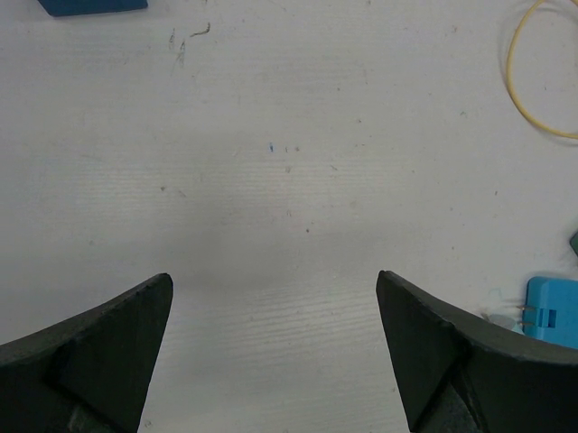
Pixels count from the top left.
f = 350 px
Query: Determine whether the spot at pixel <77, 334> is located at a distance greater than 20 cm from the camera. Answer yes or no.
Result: no
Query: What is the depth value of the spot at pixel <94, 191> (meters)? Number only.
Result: 0.220
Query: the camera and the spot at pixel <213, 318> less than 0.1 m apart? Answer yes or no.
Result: no
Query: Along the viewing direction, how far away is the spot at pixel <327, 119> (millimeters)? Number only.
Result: 255
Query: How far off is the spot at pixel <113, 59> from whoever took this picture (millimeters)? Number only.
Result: 223
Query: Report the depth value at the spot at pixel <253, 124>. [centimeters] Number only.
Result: 24.3
